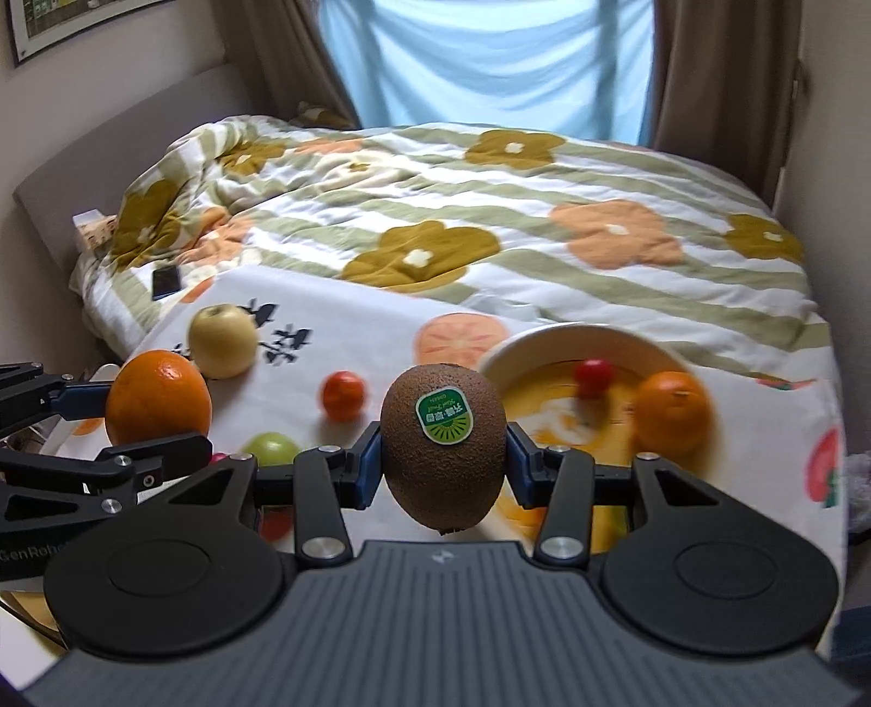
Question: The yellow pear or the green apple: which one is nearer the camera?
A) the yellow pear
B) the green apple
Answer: B) the green apple

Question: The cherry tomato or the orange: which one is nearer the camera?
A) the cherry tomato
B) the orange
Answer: B) the orange

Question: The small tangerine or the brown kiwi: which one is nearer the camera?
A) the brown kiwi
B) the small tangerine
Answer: A) the brown kiwi

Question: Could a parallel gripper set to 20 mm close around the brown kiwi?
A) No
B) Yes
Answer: A) No

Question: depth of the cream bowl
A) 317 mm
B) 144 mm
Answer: A) 317 mm

